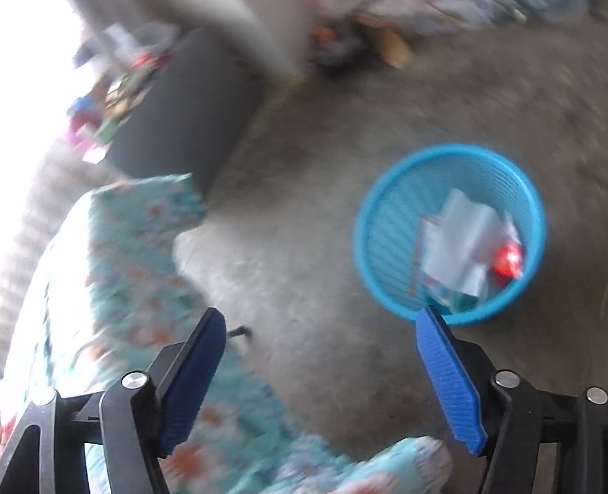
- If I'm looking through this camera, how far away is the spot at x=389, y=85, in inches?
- 34.1 inches.
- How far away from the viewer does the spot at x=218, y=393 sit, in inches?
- 11.4 inches.
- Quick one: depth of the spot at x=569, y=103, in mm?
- 531 millimetres.
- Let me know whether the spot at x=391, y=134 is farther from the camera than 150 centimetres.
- No.
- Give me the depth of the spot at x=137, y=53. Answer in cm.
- 93.5 centimetres.
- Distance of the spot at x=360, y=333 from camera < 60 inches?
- Yes.
